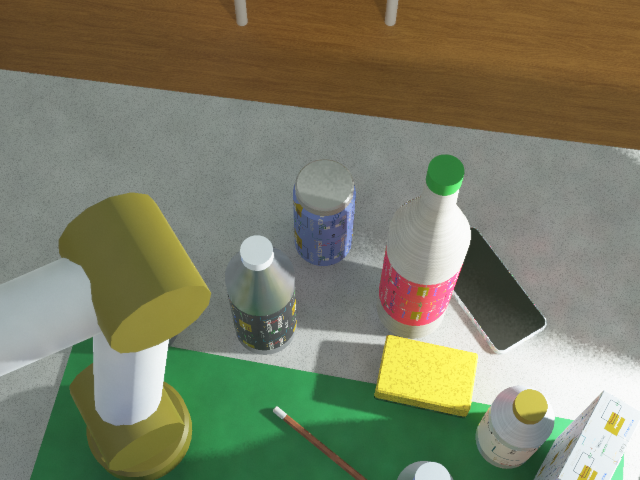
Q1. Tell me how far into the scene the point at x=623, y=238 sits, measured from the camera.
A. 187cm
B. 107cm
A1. B

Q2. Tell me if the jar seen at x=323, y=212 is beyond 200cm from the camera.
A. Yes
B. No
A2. B

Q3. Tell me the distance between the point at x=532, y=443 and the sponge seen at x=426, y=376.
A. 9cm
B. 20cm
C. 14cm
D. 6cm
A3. C

